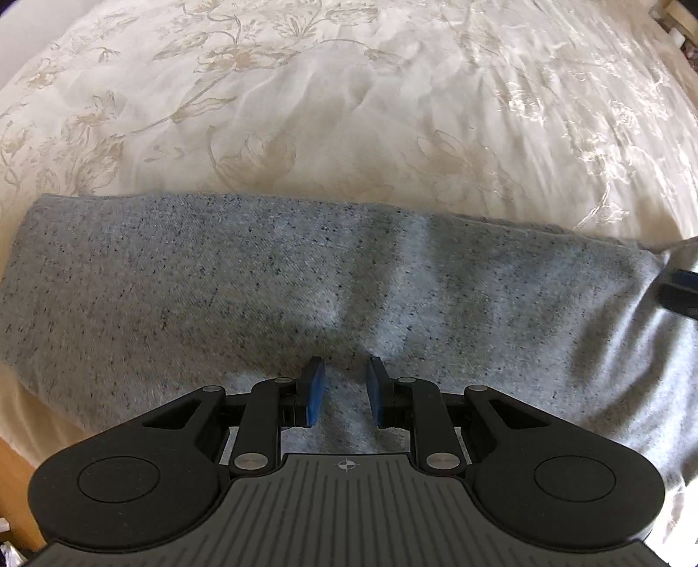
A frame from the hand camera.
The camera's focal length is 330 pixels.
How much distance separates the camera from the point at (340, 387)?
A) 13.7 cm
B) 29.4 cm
A
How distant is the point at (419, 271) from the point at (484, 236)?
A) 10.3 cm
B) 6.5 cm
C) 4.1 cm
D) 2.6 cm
C
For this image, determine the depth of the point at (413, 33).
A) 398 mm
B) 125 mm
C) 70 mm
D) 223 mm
D
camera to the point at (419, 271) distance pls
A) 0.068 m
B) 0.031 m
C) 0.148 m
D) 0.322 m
C
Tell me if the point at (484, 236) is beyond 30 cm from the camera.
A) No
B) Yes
A
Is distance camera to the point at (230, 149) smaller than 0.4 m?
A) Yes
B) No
A
